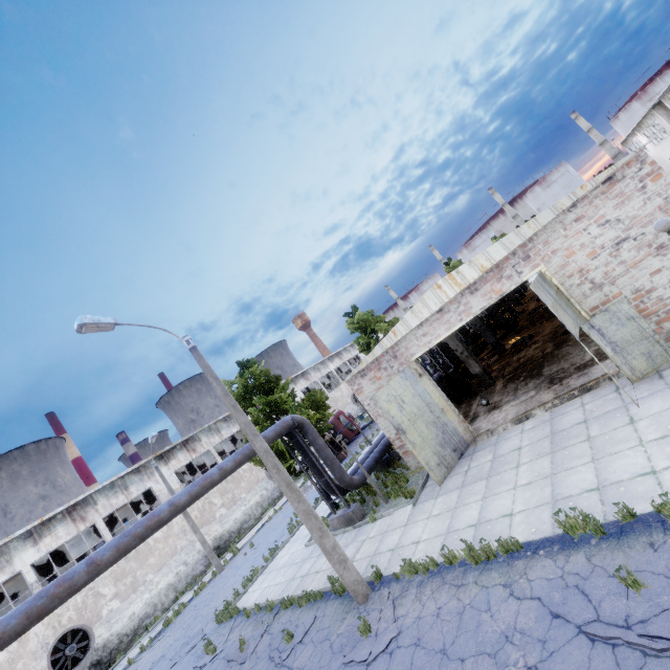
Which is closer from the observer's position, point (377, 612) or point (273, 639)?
point (377, 612)

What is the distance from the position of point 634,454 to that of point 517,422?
5094 millimetres

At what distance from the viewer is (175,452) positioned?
29688 mm

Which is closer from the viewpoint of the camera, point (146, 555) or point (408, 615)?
point (408, 615)

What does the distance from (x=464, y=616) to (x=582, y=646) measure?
227 centimetres

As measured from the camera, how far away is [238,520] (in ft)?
97.2

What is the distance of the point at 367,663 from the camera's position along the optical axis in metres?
6.91

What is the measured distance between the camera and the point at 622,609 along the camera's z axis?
4699mm

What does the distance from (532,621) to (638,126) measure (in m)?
51.1

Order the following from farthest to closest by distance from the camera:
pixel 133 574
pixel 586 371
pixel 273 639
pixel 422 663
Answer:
pixel 133 574 → pixel 586 371 → pixel 273 639 → pixel 422 663

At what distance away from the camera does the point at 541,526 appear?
707 cm

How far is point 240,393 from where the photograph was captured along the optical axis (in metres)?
16.7

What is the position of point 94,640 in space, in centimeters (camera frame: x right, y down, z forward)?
(-1443, 1833, 2012)

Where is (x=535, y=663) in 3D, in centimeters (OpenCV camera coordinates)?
(291, 476, 486)

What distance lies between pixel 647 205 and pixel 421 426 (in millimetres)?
9295

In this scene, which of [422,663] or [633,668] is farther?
[422,663]

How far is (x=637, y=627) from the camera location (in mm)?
4410

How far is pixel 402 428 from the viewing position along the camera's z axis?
12055 mm

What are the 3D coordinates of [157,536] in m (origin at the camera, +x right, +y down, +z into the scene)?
(-13.48, 15.31, 25.45)

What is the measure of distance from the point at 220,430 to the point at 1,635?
2710 centimetres

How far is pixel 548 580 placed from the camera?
5.87 metres

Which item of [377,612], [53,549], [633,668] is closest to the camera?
[633,668]

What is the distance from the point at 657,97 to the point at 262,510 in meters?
50.2
